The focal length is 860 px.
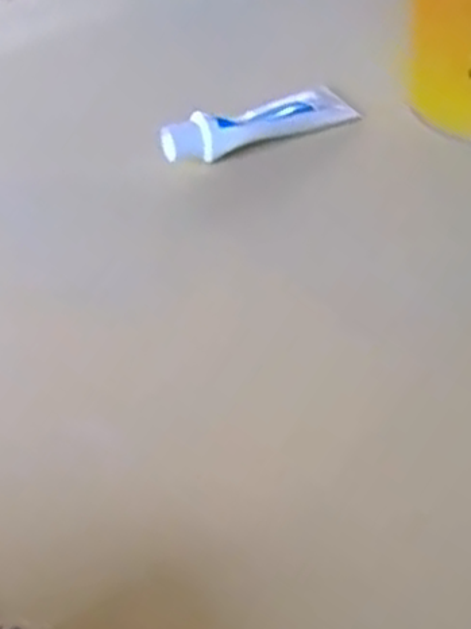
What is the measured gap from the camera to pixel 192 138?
2.060 feet

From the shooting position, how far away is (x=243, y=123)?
627 millimetres

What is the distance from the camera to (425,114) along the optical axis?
639mm

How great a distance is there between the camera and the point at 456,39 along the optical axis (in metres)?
0.59

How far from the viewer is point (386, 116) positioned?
644 mm

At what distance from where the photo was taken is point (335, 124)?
647 millimetres

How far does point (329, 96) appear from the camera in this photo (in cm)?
67.8
